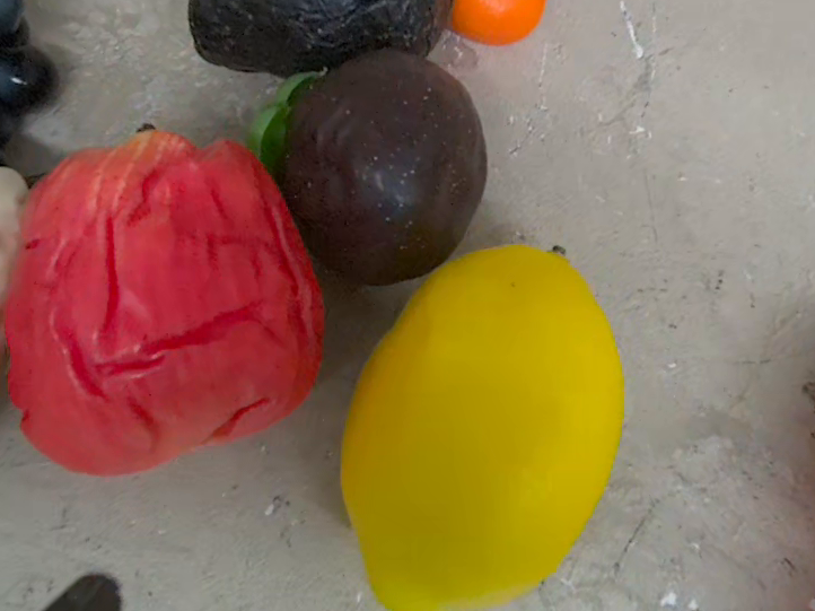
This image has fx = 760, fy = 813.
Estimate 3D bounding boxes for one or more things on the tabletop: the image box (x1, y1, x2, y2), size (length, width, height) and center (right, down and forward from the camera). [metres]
1. red wrinkled fruit: [3, 130, 324, 474]; [0.063, 0.059, 0.069]; [-0.055, 0.002, 0.192] m

